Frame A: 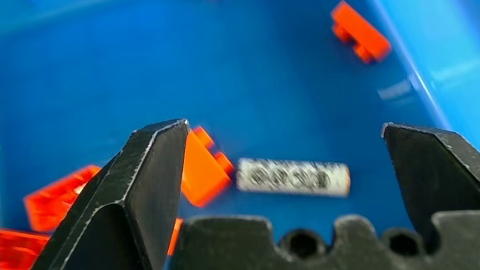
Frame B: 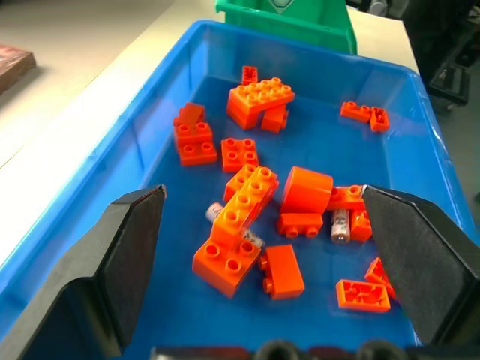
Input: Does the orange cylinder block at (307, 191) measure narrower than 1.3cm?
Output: No.
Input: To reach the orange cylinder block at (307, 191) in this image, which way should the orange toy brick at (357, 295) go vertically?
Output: up
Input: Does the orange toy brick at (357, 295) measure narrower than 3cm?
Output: Yes.
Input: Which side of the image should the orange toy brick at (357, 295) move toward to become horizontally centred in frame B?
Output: left
